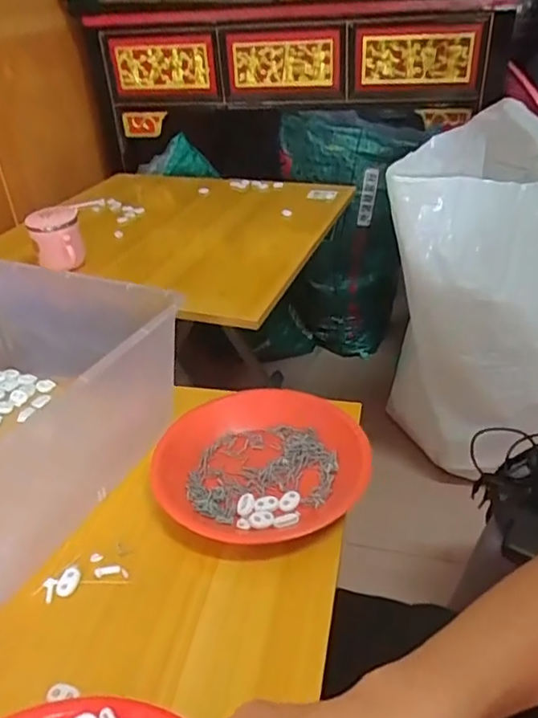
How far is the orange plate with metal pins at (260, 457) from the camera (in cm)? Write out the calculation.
Opposite edges: (150, 467), (371, 467)
Physical size ≈ 20.8 cm
Apparent size = 371 - 150 = 221 px
Focal length ≈ 580 px
Distance from the camera = focal length * physical size / apparent size = 580 * 20.8 / 221 = 54.6 cm
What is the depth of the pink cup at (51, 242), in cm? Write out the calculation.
Opposite edges: (55, 206), (55, 270)
Physical size ≈ 10.3 cm
Apparent size = 270 - 206 = 64 px
Distance from the camera = focal length * physical size / apparent size = 580 * 10.3 / 64 = 93.3 cm
